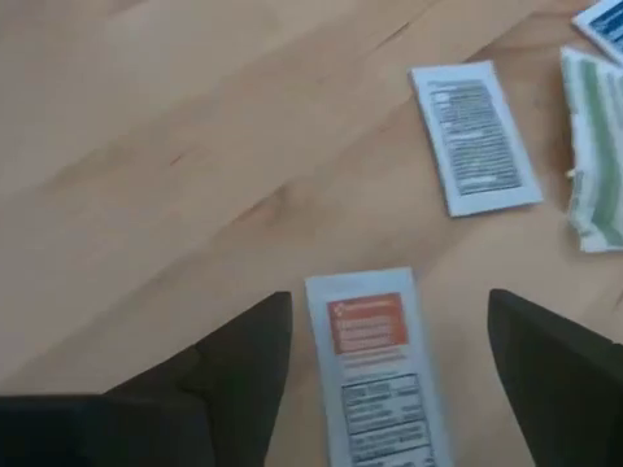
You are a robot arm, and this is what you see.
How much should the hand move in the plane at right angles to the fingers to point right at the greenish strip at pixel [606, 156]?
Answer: Right by 7.8 cm and up by 3.0 cm.
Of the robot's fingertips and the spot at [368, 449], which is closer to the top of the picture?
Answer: The robot's fingertips.
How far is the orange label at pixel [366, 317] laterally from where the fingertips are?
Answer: Left by 0.7 cm.
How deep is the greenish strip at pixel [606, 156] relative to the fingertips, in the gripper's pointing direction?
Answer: 5.0 cm.
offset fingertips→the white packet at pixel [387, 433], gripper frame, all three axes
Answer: Left by 0.2 cm, down by 3.1 cm and back by 1.2 cm.
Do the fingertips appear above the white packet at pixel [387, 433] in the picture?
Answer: Yes.
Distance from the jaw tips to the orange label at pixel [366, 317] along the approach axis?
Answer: 0.8 cm.
